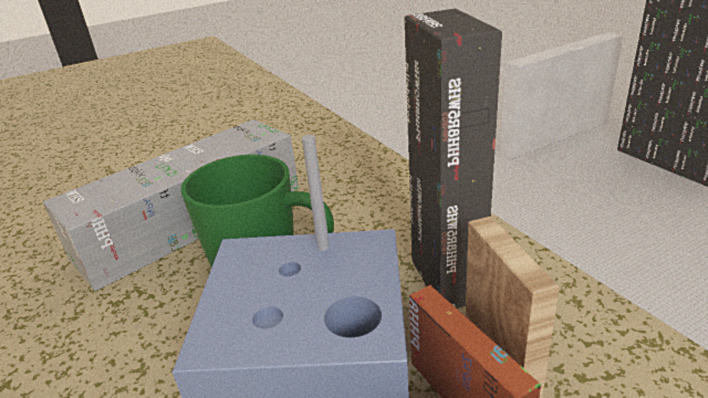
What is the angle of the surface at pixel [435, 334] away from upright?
0°

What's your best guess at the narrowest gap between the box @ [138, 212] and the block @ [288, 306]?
9.4cm

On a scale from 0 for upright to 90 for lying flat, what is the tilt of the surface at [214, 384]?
0°

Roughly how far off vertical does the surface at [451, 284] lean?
0°

